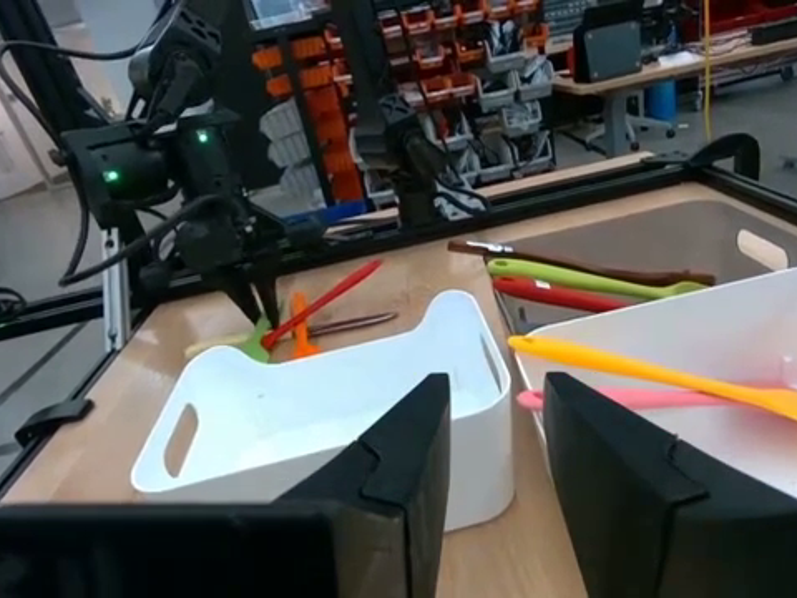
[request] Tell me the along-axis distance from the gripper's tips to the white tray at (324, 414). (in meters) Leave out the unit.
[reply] 0.241
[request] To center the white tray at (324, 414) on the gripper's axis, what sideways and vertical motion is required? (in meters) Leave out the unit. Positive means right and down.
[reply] -0.097, 0.158
